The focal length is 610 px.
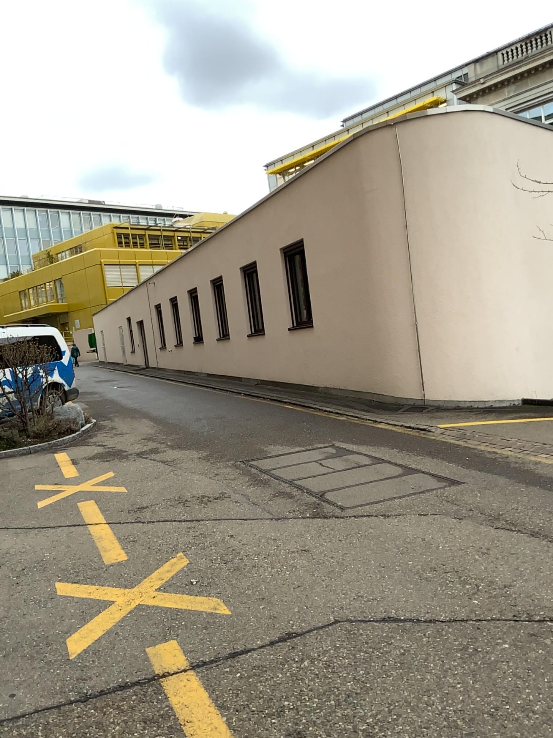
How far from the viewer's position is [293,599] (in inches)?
126

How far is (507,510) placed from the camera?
4293 millimetres

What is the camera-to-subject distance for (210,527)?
4.45m

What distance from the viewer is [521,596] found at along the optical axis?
3.04 metres

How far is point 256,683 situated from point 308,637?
0.39 meters

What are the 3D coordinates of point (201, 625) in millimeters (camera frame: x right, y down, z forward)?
(-362, 1299, 3006)

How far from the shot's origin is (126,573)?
12.3 ft

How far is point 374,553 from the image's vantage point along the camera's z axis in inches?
147

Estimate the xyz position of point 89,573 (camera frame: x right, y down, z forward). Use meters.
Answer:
(-1.15, 1.32, 3.80)

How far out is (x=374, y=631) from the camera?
2.81 metres

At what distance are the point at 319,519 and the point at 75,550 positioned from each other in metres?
1.72

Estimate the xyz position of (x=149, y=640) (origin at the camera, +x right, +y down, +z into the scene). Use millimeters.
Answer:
(-597, 1327, 2912)

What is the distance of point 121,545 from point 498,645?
257 cm

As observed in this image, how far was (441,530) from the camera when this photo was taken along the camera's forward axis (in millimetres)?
4023

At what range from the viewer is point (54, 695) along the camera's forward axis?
2.51 metres
